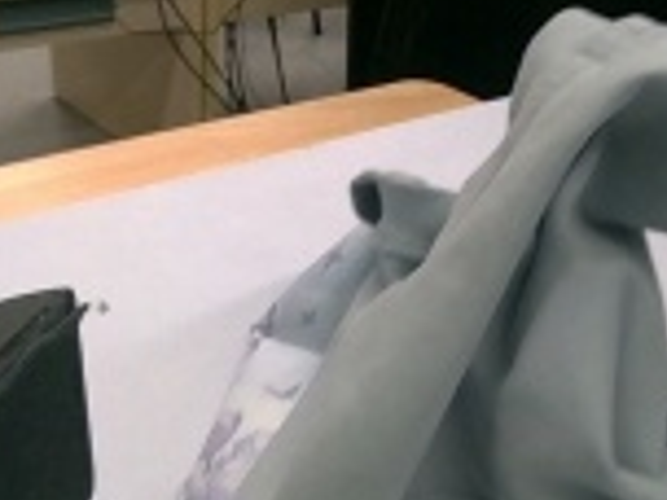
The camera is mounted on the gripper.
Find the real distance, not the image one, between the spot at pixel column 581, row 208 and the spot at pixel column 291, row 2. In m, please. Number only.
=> 1.611
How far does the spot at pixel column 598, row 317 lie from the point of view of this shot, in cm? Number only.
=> 21.5
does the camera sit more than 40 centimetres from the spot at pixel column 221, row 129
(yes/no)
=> yes
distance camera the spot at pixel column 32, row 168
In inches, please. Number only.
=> 20.7
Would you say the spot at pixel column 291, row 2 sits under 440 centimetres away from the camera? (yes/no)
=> yes
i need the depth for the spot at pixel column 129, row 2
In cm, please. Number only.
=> 160.3
